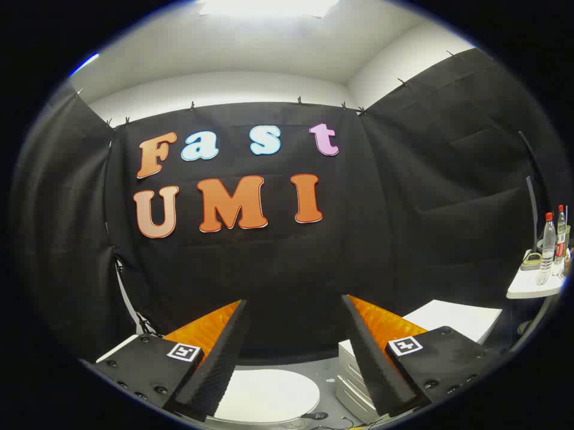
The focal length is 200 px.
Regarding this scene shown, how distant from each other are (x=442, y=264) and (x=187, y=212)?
4.876ft

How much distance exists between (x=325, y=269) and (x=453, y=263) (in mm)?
772

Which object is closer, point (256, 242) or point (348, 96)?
point (256, 242)

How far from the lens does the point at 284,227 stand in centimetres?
108.2

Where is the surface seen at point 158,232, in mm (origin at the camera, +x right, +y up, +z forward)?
(-739, -103, 952)

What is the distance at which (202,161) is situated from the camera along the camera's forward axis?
1.06m

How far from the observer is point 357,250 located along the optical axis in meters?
1.13

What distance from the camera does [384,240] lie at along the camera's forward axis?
116.0 cm

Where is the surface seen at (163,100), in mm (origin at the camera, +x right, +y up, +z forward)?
(-1418, 1527, 1507)

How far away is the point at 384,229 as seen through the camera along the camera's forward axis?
3.846ft

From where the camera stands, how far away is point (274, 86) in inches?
72.72

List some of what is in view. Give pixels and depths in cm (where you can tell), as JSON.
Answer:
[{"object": "small white counter", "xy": [533, 289]}, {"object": "black cloth wall", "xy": [443, 179], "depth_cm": 85.7}, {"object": "white toilet lid", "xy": [266, 395]}]

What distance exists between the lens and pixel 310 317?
1.05 meters

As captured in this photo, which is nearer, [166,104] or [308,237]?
[308,237]

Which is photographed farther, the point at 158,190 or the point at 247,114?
the point at 247,114

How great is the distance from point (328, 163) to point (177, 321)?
5.081ft

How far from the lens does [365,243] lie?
1139 millimetres

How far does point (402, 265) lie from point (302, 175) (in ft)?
3.02
